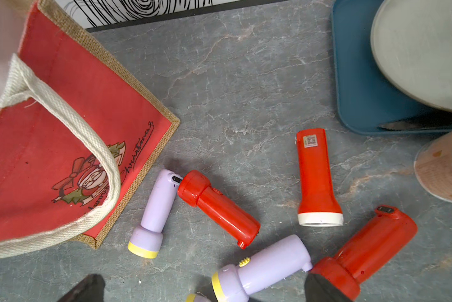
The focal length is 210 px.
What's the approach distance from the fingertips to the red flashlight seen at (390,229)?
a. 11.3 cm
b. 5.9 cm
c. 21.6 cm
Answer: a.
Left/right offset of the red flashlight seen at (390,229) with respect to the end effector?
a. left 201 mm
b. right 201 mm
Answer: b.
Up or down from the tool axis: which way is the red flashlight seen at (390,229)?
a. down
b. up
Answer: a.
